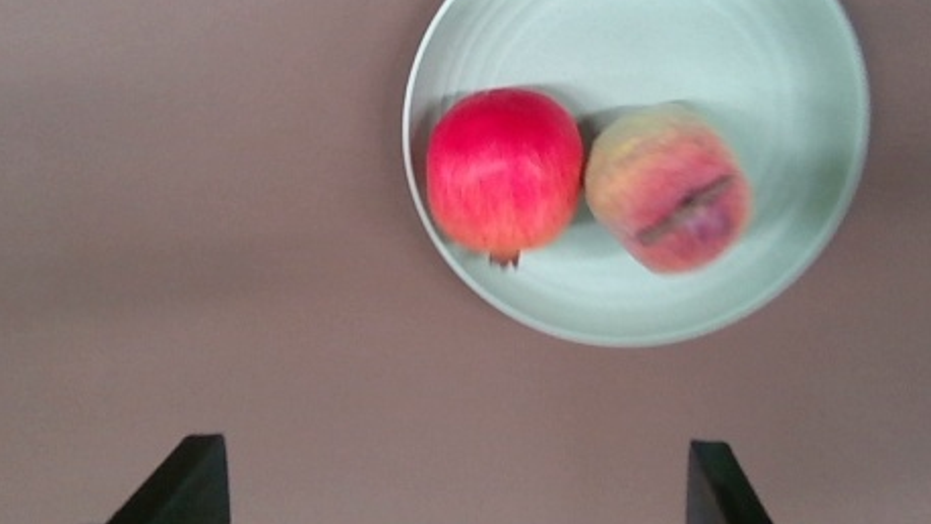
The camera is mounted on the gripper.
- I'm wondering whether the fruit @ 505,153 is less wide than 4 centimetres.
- no
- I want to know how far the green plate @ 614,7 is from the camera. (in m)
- Close to 0.388 metres.
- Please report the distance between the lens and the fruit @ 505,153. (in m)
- That's 0.348 metres.
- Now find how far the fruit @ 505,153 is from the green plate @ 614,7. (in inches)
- Close to 3.9 inches.
